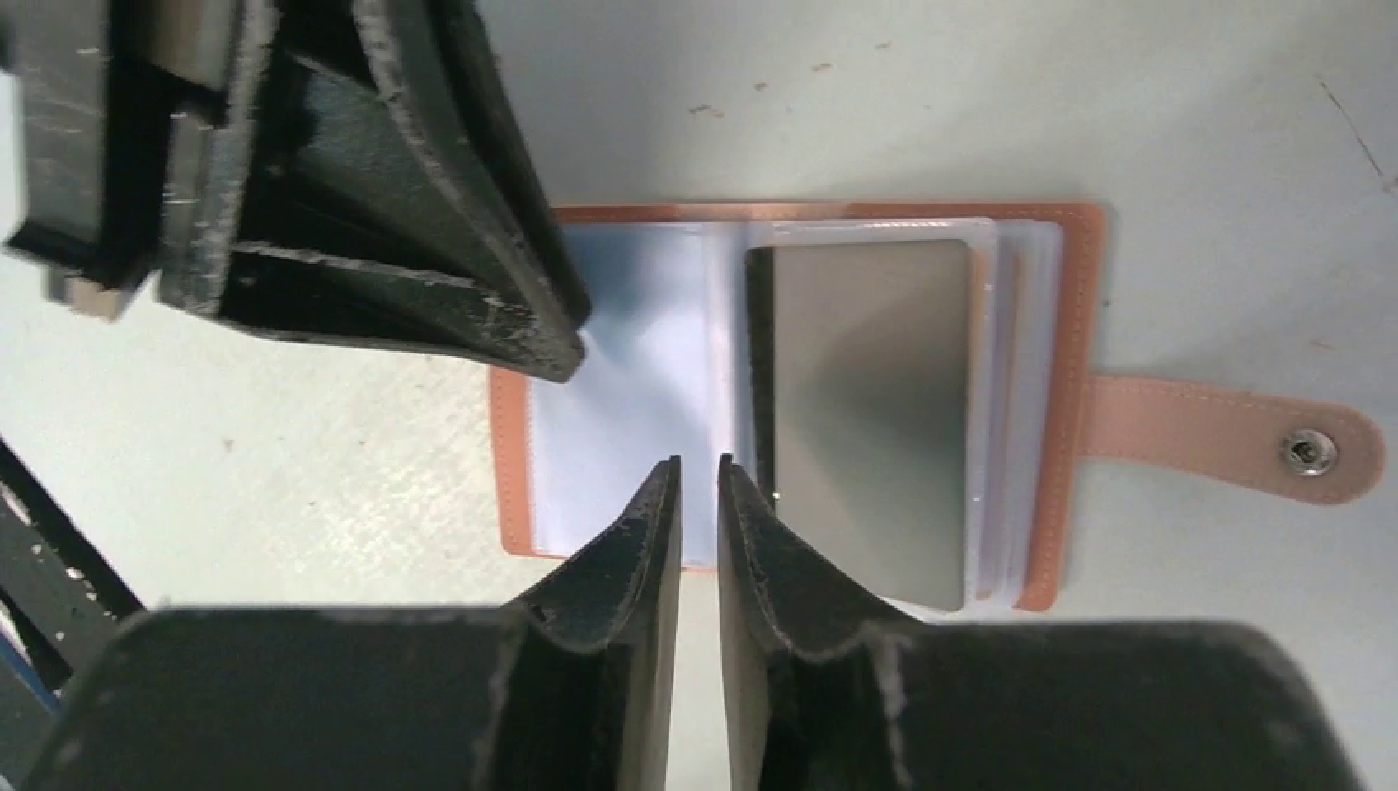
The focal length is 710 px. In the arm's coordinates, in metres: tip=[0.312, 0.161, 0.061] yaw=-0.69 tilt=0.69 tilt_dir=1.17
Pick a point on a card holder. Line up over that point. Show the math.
Card holder: at (1293, 449)
Going straight down, the gripper lands at: (731, 428)
Offset right in the picture ≈ 0.135 m
Offset up in the picture ≈ 0.000 m
Picture right, in the arm's axes = (cos(yaw), sin(yaw)) = (cos(-0.69), sin(-0.69)) = (0.771, -0.637)
Picture up, in the arm's axes = (-sin(yaw), cos(yaw)) = (0.637, 0.771)
Move = offset right * picture right + offset up * picture up = 0.135 * (0.771, -0.637) + 0.000 * (0.637, 0.771) = (0.104, -0.086) m
Target = tip + move = (0.312, 0.161) + (0.104, -0.086) = (0.416, 0.075) m
Length of the move = sqrt(0.104^2 + (-0.086)^2) = 0.135 m
Already lined up (within 0.02 m)? 0.135 >= 0.02, so no
